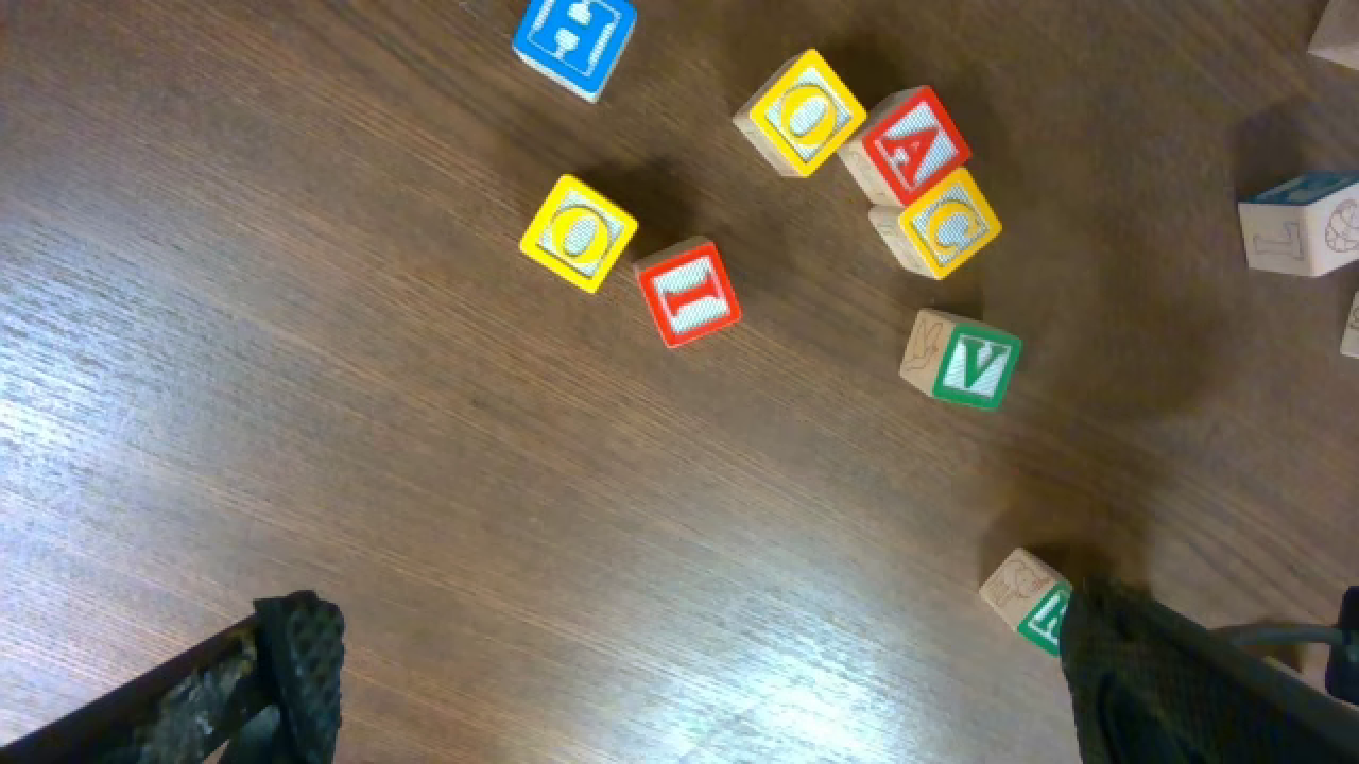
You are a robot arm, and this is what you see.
<question>Tell me how far into the scene the blue cube located at (574, 35) sits, measured from the camera. Use centimeters.</question>
<answer>21.7 centimeters</answer>
<question>Estimate how far from the lens the green-faced cube located at (960, 359) is. Use centimeters.</question>
<answer>26.3 centimeters</answer>
<question>Width of the green-faced cube located at (960, 359) please. Use centimeters.</question>
<answer>3.9 centimeters</answer>
